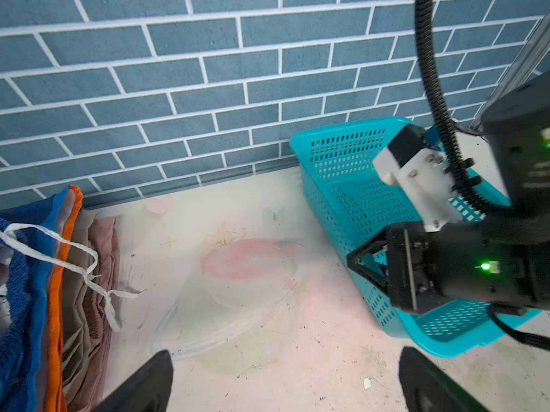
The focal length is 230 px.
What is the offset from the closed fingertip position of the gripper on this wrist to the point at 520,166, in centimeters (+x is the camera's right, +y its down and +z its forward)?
(9.9, -7.3, 0.2)

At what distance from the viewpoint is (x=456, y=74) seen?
51.6 centimetres

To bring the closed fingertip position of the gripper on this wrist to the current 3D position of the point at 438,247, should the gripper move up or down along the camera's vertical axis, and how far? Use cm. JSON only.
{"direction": "up", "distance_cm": 3.0}

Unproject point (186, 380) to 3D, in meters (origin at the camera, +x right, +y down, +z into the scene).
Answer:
(-0.113, 0.209, 0.287)

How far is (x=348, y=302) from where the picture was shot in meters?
0.345

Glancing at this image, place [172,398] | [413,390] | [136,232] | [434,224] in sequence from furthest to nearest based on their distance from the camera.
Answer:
[136,232]
[172,398]
[434,224]
[413,390]

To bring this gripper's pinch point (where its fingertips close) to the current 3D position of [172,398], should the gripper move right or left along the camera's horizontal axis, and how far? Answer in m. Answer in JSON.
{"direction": "left", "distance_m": 0.130}

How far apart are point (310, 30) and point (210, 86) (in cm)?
17.9

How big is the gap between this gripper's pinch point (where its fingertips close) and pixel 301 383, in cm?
25.1

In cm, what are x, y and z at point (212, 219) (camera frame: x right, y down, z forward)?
(-11.8, 2.5, 44.2)

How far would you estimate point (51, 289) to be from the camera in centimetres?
27.4

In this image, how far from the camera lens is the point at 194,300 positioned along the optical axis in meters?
0.349

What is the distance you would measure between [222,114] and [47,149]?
0.286m

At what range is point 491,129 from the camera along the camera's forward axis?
0.315 feet

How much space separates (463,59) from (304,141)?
16.07 inches

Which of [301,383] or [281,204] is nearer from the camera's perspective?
[301,383]

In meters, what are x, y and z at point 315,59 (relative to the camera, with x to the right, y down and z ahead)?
(0.070, -0.234, 0.414)

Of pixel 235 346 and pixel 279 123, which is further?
pixel 279 123

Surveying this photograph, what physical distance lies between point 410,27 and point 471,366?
0.515m

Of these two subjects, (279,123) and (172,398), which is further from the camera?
(279,123)

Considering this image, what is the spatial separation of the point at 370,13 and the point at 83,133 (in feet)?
1.641

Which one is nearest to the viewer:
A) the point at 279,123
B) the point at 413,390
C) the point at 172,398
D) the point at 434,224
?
the point at 413,390

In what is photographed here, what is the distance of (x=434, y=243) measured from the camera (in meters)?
0.157

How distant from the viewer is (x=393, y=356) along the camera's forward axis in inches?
11.76

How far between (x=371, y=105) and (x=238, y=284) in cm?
44.5

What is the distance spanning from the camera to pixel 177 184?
0.522m

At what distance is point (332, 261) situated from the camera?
38.7 centimetres
